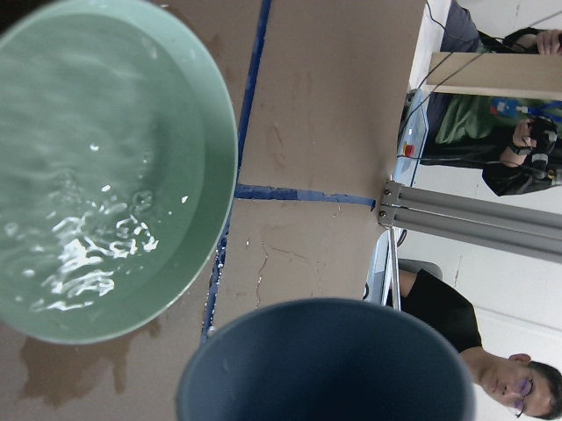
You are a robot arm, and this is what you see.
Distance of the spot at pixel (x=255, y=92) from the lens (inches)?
~10.8 inches
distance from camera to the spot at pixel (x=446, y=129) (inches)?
~58.0 inches
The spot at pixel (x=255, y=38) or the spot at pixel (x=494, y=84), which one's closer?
The spot at pixel (x=255, y=38)
